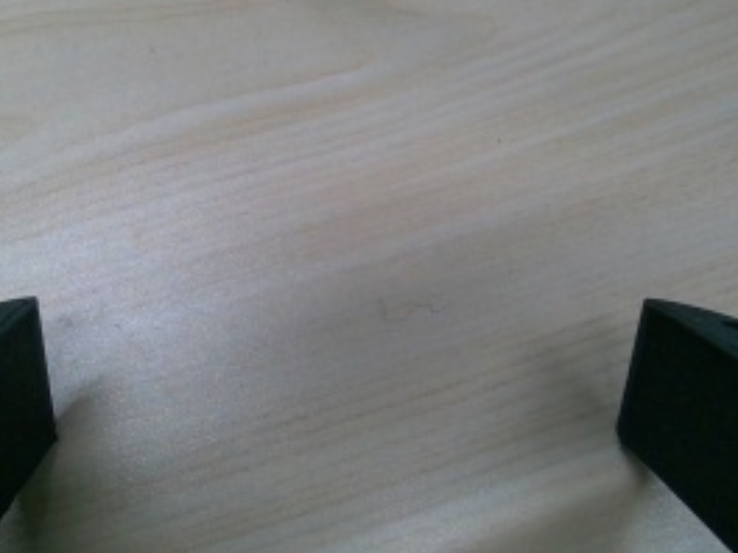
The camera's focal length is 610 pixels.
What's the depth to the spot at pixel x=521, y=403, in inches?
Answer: 5.3 in
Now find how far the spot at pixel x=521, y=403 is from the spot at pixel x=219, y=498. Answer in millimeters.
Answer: 66 mm
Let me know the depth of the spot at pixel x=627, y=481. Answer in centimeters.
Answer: 13.0 cm
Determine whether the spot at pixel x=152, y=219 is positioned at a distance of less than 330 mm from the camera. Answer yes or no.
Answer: yes
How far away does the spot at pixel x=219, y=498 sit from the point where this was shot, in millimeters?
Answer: 116 mm
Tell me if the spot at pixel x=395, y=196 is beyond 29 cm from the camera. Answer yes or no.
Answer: no
